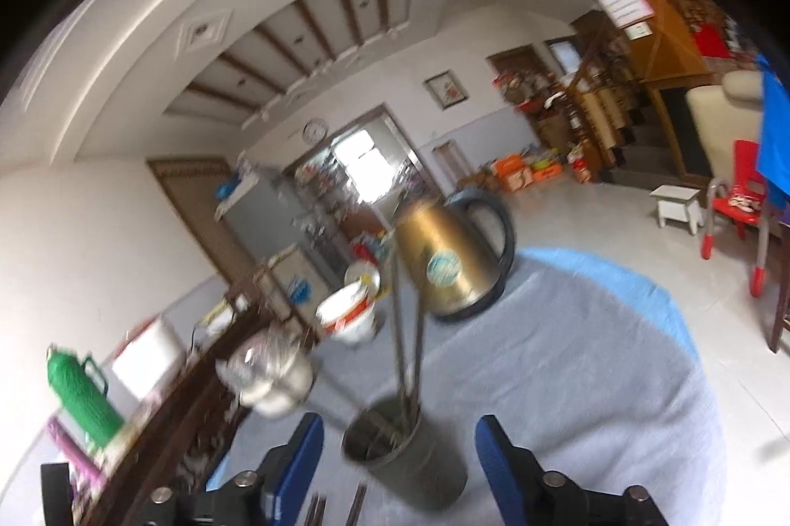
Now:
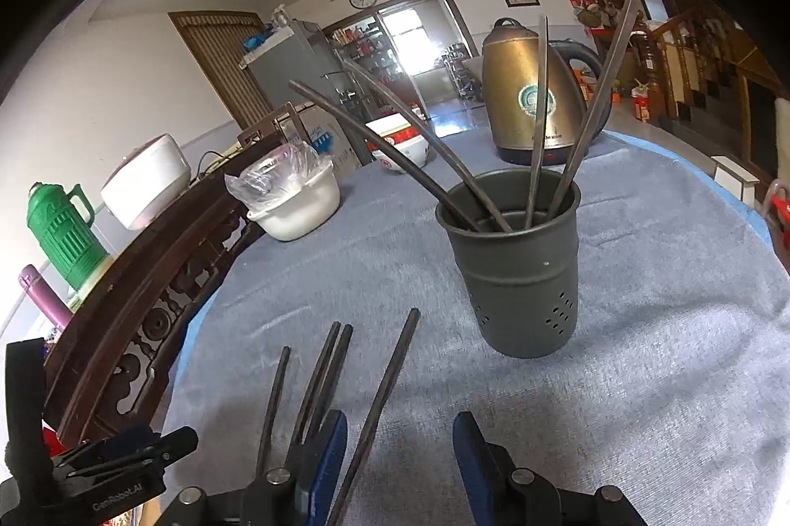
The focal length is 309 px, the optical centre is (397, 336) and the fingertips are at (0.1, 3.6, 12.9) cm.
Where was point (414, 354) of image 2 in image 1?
[366, 513]
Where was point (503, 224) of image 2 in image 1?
[389, 437]
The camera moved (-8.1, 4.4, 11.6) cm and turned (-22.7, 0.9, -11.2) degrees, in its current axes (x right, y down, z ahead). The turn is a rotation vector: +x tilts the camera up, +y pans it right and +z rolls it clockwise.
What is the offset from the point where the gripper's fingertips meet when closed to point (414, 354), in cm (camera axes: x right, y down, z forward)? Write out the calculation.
Match in image 1: (366, 513)
Lens distortion: too large to triangulate
Depth by eye ~ 23.5 cm
Right of the camera = (x - centre x) * depth / focal length = (414 - 397) * 23.5 / 309 = 1.3 cm
Down from the camera = (y - centre y) * depth / focal length = (354 - 336) * 23.5 / 309 = 1.4 cm
From the fingertips = (right, down, depth) - fingertips = (1.3, 1.4, 23.5) - (0.1, 3.6, 12.9) = (1.2, -2.2, 10.6) cm
If I closed now, would that point be between the fingertips? no
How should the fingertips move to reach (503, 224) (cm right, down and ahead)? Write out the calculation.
Match in image 1: (389, 437)
Lens distortion: too large to triangulate
Depth by eye ~ 17.4 cm
Right of the camera ~ 6.6 cm
Down from the camera ~ -6.9 cm
From the fingertips = (right, down, depth) - fingertips = (6.6, -6.9, 17.4) - (0.1, 3.6, 12.9) = (6.5, -10.5, 4.5) cm
If I closed now, would that point be between the fingertips? no
